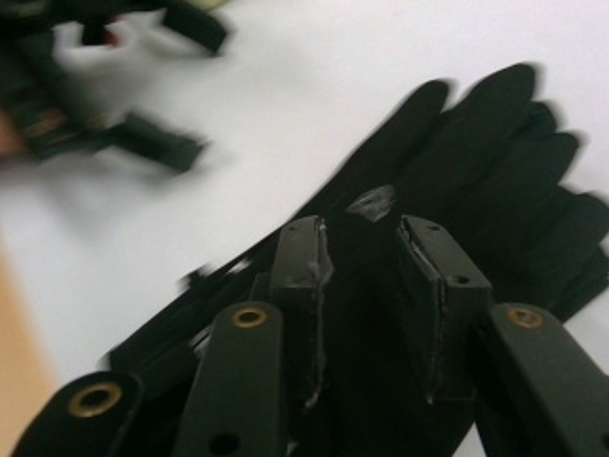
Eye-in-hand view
(1) What's the range from the camera to pixel (61, 197), in inches? Number only.
Solution: 8.8
(2) What's the extra depth of pixel (335, 412) beyond pixel (434, 332), in inches? Number only.
Solution: 2.5
(3) Depth reading at pixel (353, 311), in inches? Number only.
Solution: 6.4
(4) How far back from the lens is pixel (463, 313), in inches? Number only.
Solution: 2.9
(5) Any idea how far pixel (353, 311) is from pixel (335, 412), in inches? Number only.
Solution: 1.5
(6) Say the depth of pixel (448, 347). Use inches. Number only.
Solution: 2.9
(7) Pixel (292, 166) — depth, in inches? Number only.
Solution: 8.2
(8) What is the distance between pixel (292, 166) and pixel (61, 197), measured point to point, in inches? Number only.
Solution: 4.9
